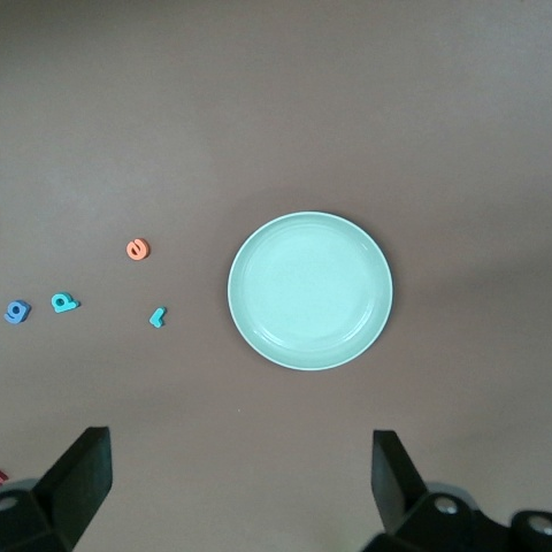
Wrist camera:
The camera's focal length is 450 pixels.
[INFO] the blue plate at (309, 276) gripper-relative location: Right: 0.06 m; up: 0.02 m; forward: 0.40 m.
